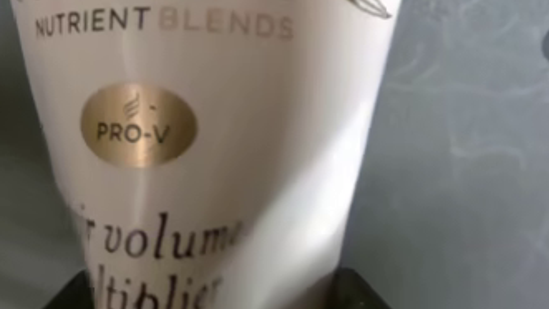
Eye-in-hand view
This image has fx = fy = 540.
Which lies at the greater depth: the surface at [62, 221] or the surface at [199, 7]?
the surface at [62, 221]

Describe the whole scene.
A pale, tapering tube with dark lettering and a gold oval badge fills much of the view, with its top and bottom cut off by the frame. Behind it is a grey surface with faint lighter marks, and dark shapes that look like gripper tips show at the bottom on either side of the tube. The image is somewhat blurry, and a bright patch of light falls on the right side of the tube.

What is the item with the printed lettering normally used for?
Hair care

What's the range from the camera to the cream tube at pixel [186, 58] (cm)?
6.1cm

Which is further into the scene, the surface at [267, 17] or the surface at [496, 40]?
the surface at [496, 40]

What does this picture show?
It shows a close-up of a pale tube of a Pro-V hair product against a grey surface.

